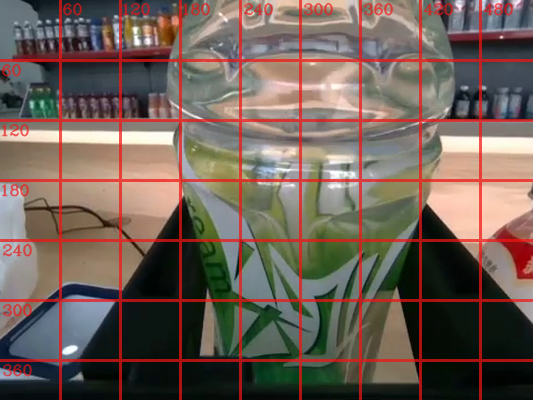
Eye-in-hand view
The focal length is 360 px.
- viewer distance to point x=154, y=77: 221 centimetres
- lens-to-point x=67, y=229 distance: 61 centimetres
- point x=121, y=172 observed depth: 63 centimetres
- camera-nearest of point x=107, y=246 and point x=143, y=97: Point x=107, y=246
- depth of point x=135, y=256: 50 centimetres
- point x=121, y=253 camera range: 52 centimetres
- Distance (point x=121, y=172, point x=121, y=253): 17 centimetres
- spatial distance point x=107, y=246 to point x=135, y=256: 7 centimetres
